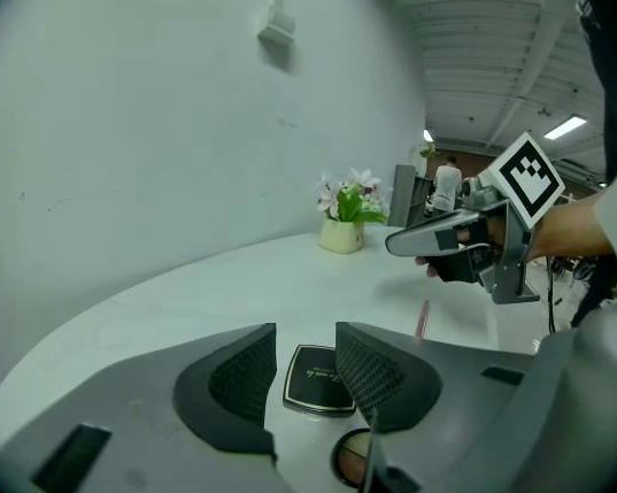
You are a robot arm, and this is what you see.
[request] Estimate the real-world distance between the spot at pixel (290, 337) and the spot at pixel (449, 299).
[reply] Just about 28.3 centimetres.
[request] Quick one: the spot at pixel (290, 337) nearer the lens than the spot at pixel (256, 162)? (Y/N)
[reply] Y
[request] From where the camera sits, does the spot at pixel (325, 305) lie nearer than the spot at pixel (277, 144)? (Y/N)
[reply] Y
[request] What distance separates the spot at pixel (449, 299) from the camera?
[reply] The depth is 25.9 centimetres.
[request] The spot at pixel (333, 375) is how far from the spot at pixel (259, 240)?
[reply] approx 37.6 centimetres
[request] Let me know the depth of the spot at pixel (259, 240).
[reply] Somewhere near 45.2 centimetres.
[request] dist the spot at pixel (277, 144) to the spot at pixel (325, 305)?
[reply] 39.0 centimetres or so.
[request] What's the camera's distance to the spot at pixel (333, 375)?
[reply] Close to 13.6 centimetres.
